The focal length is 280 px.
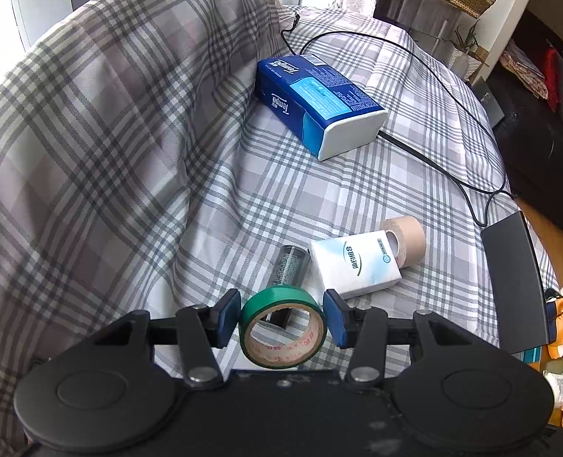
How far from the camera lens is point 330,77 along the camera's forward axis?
31.1 centimetres

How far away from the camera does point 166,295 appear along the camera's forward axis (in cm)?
20.9

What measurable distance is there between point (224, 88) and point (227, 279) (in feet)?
0.72

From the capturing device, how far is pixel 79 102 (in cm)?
14.0

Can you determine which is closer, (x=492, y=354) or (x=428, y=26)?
(x=492, y=354)

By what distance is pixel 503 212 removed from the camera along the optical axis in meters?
0.33

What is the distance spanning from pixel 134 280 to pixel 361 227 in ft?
0.74

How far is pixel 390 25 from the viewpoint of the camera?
0.52 m

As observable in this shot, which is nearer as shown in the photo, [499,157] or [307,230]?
[307,230]

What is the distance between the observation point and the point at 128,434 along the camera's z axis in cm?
3.6

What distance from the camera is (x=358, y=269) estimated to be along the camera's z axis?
0.22m

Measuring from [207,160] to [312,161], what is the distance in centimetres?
12.0

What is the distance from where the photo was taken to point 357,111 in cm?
28.1

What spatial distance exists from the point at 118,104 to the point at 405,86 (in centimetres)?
47.4

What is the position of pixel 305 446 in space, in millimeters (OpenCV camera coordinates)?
(4, 40, 39)

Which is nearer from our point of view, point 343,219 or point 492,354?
point 492,354

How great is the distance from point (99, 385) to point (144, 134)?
202mm

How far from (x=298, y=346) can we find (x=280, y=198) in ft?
0.56

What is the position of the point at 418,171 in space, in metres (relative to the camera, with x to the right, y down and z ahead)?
(0.181, -0.076, 0.330)

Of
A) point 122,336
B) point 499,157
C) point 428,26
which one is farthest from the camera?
point 428,26

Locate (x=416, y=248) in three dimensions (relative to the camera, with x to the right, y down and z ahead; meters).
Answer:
(0.120, 0.017, 0.226)

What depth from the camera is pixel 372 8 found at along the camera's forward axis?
609mm

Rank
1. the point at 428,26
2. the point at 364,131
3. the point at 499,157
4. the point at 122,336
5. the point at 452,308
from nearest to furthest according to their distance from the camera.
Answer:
the point at 122,336 < the point at 452,308 < the point at 364,131 < the point at 499,157 < the point at 428,26
